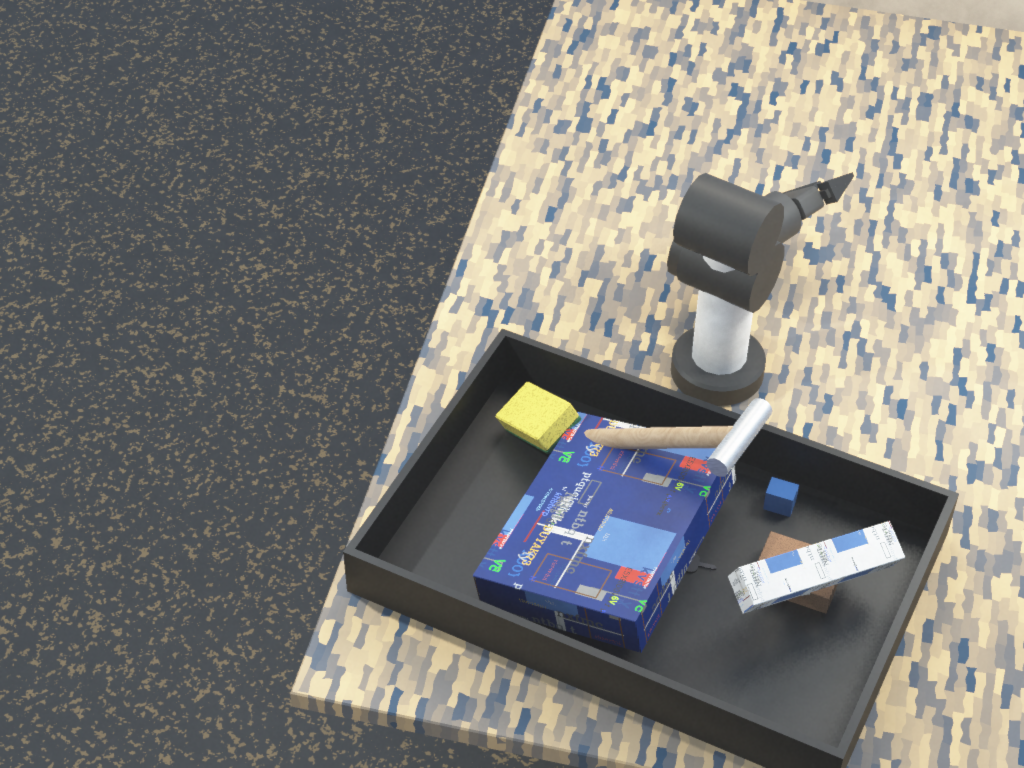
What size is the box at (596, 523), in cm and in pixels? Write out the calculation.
True span ≈ 21.3 cm
Opposite edges: (530, 487), (684, 571)
Apparent span = sqrt((684 - 530)^2 + (571 - 487)^2) = 175 px
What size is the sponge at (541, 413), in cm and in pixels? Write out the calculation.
True span ≈ 6.8 cm
Opposite edges: (519, 437), (557, 397)
Apparent span = sqrt((557 - 519)^2 + (437 - 397)^2) = 55 px
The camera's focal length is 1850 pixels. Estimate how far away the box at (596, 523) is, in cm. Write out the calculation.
Depth = focal length * true span / apparent span = 1850 * 21.3 / 175 = 225.2 cm
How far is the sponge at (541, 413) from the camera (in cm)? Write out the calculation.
Depth = focal length * true span / apparent span = 1850 * 6.8 / 55 = 228.7 cm
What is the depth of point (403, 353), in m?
3.61
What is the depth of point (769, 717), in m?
2.04
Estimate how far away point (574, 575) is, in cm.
207.9
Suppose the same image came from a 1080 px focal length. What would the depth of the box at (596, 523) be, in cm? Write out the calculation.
Depth = focal length * true span / apparent span = 1080 * 21.3 / 175 = 131.5 cm
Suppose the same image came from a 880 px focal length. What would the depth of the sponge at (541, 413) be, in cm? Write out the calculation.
Depth = focal length * true span / apparent span = 880 * 6.8 / 55 = 108.8 cm
